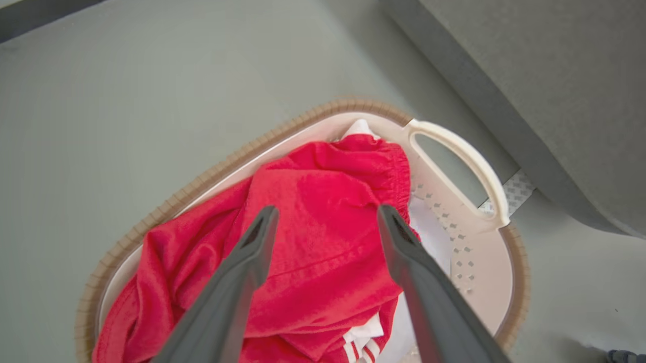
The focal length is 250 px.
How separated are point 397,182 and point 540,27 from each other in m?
0.22

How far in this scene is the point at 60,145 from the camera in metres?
0.33

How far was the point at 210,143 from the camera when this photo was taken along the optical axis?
1.168ft

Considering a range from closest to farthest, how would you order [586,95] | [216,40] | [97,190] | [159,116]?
[586,95] < [97,190] < [159,116] < [216,40]

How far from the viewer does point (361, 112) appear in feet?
0.75

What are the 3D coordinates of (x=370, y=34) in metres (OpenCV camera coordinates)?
(0.082, -0.290, 0.444)

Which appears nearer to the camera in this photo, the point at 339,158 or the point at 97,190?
the point at 339,158

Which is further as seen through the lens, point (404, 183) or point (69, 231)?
point (69, 231)

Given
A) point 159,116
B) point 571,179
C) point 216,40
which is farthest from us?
point 216,40

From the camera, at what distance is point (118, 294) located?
0.17 metres

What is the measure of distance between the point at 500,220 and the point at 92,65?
0.58 metres

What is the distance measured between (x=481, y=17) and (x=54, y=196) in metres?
0.58

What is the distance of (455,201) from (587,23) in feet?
0.63

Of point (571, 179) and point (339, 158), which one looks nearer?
point (339, 158)

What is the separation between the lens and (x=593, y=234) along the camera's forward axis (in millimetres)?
396

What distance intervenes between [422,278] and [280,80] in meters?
0.40

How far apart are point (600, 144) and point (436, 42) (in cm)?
22.9

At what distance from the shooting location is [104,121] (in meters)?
0.35

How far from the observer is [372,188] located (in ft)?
0.67

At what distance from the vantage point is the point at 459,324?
0.06 meters

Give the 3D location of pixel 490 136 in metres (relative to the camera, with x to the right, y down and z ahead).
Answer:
(0.278, -0.094, 0.410)

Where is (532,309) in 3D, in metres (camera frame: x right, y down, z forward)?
(0.307, 0.174, 0.353)

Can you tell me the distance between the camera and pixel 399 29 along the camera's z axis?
45.6cm
